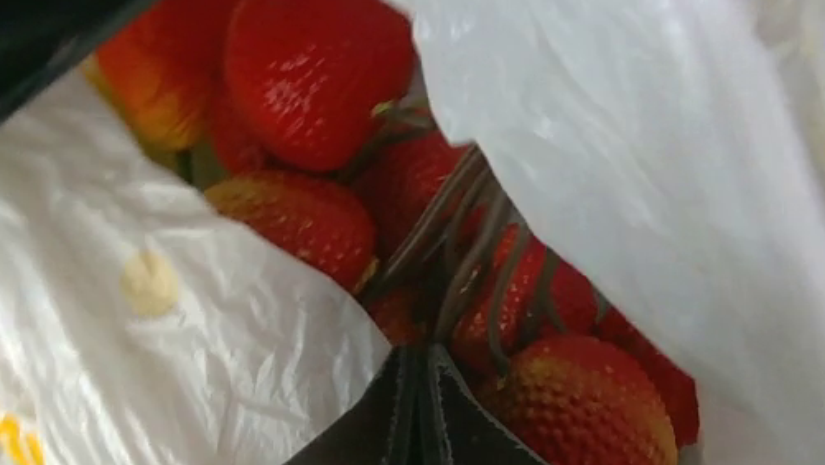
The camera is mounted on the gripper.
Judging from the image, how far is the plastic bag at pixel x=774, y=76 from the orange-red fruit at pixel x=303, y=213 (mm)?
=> 124 millimeters
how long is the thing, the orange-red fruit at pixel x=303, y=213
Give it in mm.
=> 34 millimeters
